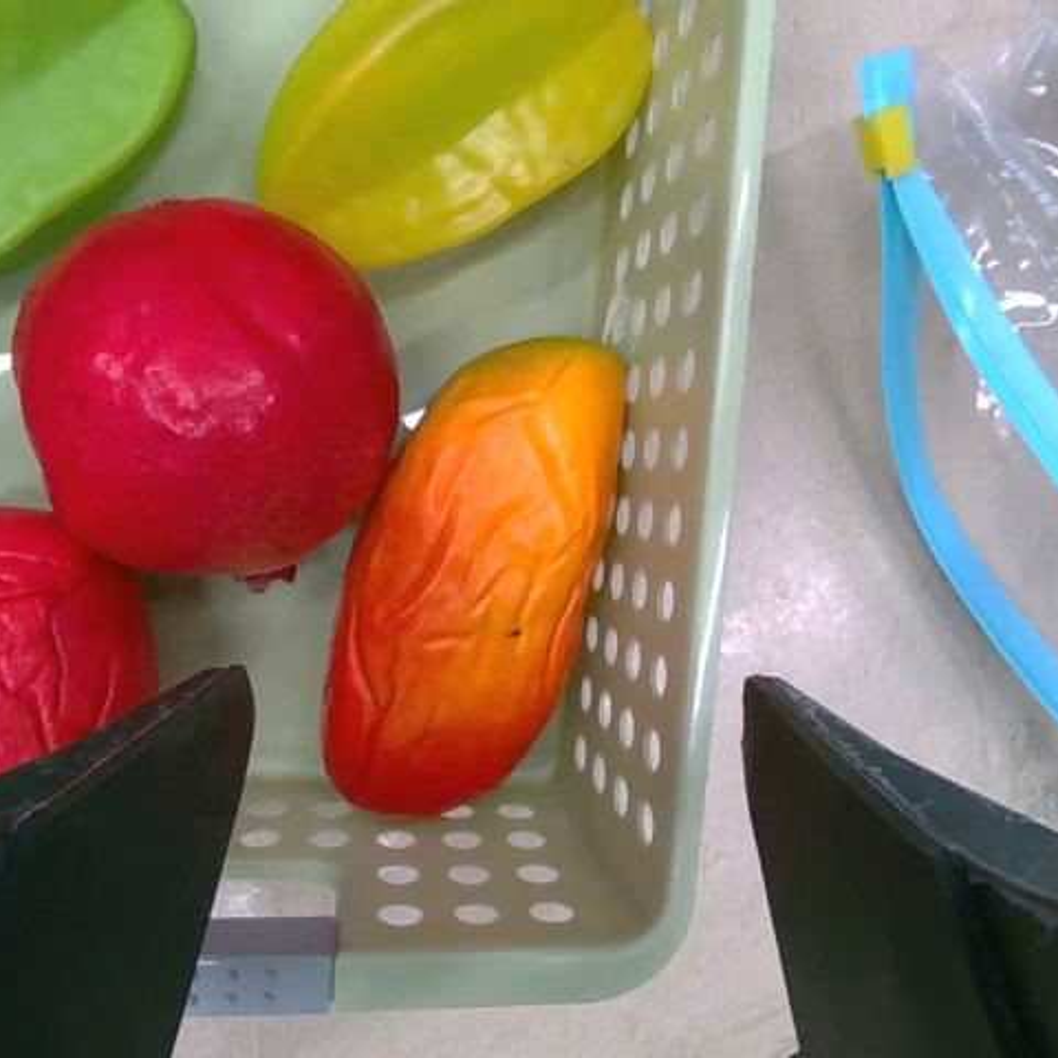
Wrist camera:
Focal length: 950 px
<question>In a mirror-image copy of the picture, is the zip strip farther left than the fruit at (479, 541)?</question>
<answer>Yes.</answer>
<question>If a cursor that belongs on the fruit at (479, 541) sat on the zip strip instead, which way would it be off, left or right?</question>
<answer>Right.</answer>
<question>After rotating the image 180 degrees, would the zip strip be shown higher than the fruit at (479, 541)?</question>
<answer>No.</answer>
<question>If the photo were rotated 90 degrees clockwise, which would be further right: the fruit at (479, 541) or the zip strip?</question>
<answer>The zip strip.</answer>
